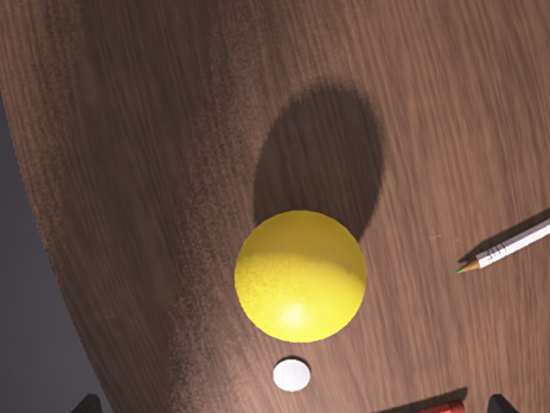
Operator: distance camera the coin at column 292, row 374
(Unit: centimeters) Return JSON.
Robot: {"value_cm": 28.3}
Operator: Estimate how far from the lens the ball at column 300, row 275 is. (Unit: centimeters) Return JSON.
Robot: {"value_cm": 20.5}
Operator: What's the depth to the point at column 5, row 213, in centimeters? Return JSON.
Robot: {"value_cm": 102.6}
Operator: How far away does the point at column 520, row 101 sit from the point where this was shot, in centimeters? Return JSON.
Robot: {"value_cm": 24.8}
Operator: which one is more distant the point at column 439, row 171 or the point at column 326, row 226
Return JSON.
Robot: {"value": "point at column 439, row 171"}
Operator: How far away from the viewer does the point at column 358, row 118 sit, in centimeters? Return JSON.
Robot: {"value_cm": 25.5}
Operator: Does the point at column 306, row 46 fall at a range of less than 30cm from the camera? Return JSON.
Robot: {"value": true}
